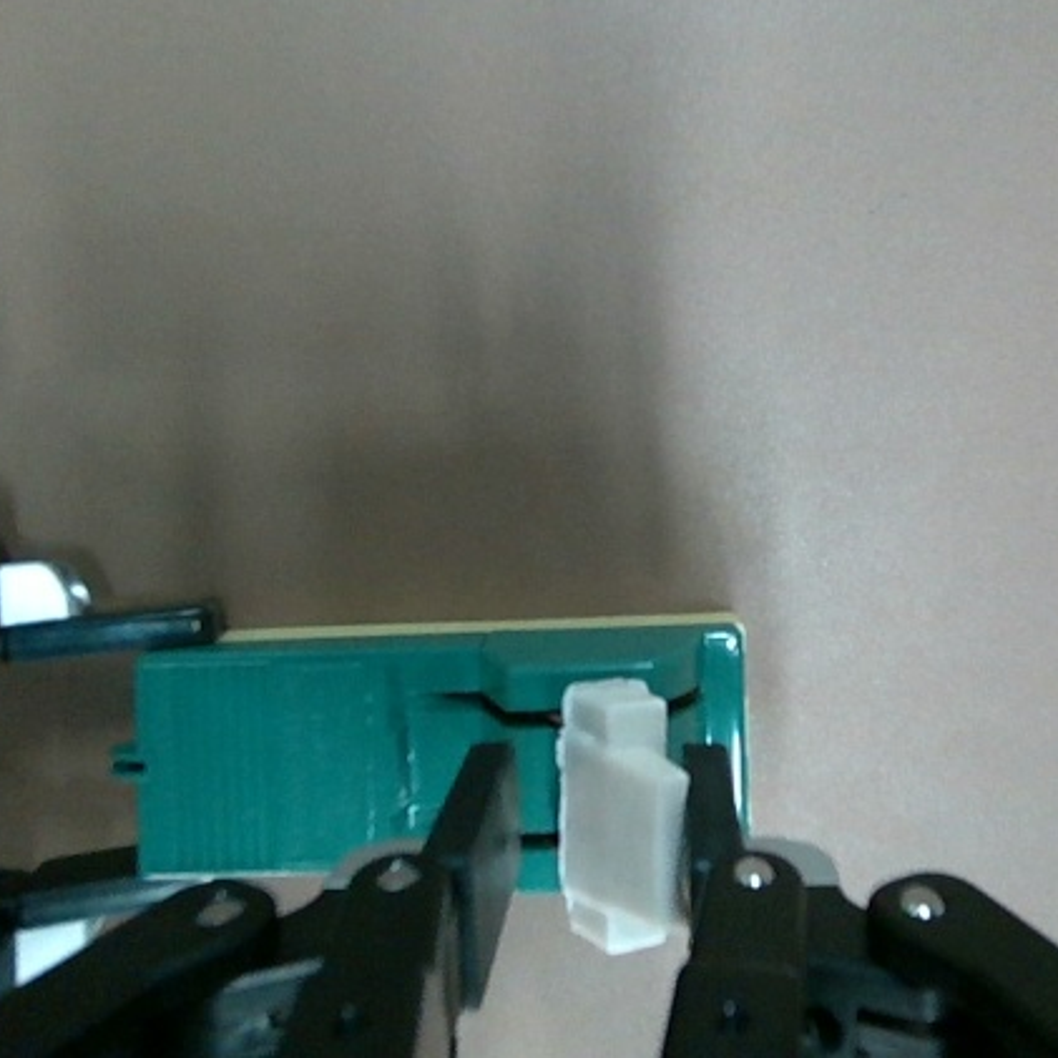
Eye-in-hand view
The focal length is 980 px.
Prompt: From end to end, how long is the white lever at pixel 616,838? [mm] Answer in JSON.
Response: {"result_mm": 40}

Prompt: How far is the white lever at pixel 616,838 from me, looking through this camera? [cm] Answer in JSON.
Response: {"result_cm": 14.4}

